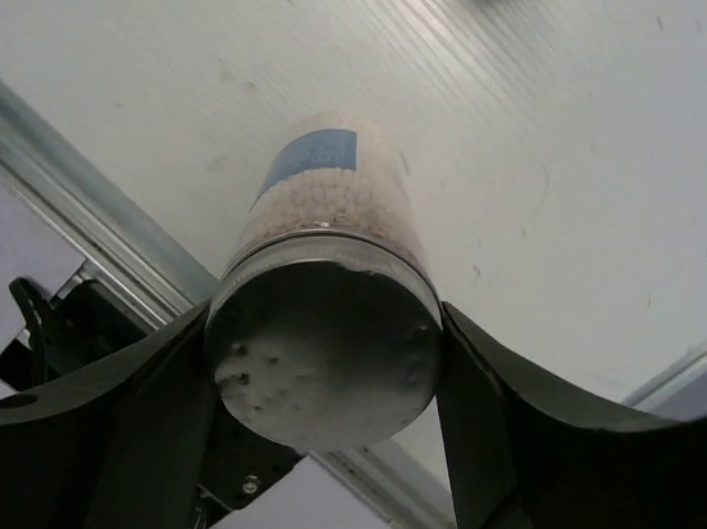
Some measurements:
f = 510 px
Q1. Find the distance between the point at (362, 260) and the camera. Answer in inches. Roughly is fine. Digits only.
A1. 4

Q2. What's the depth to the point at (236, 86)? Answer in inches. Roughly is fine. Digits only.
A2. 12

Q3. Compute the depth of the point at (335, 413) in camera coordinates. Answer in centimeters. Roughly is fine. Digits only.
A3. 13

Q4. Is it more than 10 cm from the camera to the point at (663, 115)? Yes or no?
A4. yes

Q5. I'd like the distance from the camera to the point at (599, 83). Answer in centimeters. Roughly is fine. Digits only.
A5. 29

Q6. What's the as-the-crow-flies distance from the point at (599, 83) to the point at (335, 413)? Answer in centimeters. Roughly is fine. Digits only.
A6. 26

